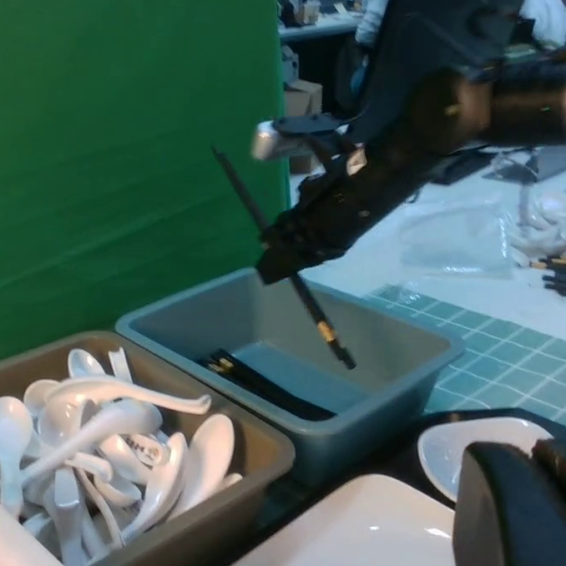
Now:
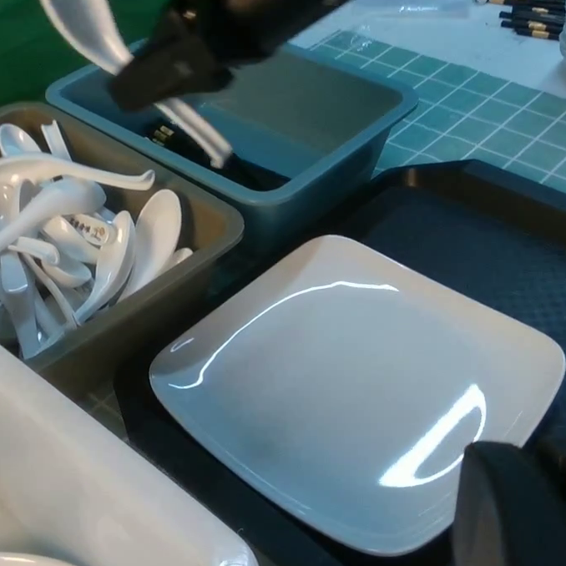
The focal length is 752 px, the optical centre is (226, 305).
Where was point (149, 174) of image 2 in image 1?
[205, 399]
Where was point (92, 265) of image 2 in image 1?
[142, 485]
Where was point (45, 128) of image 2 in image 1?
[112, 354]
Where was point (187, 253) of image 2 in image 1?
[237, 478]
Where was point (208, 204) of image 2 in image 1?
[260, 430]
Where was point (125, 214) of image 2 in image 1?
[179, 436]
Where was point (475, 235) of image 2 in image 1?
hidden
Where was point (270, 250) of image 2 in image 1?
[320, 483]
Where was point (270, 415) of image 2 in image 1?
out of view
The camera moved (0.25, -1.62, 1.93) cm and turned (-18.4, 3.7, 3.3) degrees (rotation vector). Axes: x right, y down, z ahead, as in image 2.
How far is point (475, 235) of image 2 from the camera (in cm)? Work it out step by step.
Same point in image 1: hidden, so can't triangulate
Depth ≈ 68.1 cm
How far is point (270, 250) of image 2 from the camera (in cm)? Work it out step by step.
Same point in image 1: (320, 483)
Lens distortion: small
Corrected for the turn = (320, 483) rotated by (18.4, -3.7, -3.3) degrees = (272, 234)
Shift in y = 234 - 250 = -16 px
Pixels from centre = 234 - 305 = -71 px
Depth = (focal length · move down - pixels from centre · move ahead) / shift = (752 · (-1.62) - (-71) · 1.93) / (-16) = (-1218.24 - (-137.03)) / (-16) = -1081.21 / (-16) = 67.6 cm
